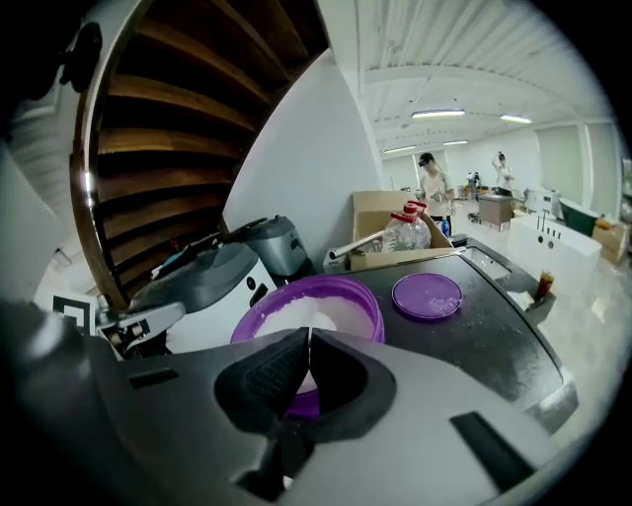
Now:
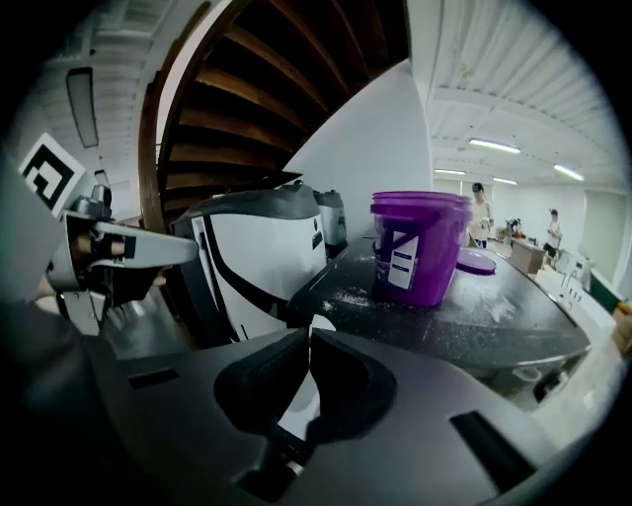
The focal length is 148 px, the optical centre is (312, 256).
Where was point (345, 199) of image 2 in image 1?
[294, 218]
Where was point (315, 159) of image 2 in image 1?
[256, 183]
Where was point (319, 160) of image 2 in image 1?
[259, 183]
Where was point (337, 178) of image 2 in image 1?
[284, 195]
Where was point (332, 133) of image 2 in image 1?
[264, 152]
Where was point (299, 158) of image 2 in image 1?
[239, 187]
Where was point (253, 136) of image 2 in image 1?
[181, 183]
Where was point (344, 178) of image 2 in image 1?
[288, 195]
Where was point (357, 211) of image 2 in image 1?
[312, 225]
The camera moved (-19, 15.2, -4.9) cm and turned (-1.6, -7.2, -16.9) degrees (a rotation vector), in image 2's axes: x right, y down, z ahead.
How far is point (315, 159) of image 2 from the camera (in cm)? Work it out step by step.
Match in image 1: (256, 183)
Lens distortion: too large to triangulate
Depth by eye ≈ 140.9 cm
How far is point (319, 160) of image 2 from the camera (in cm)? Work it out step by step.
Match in image 1: (259, 183)
Lens distortion: too large to triangulate
Depth by eye ≈ 139.8 cm
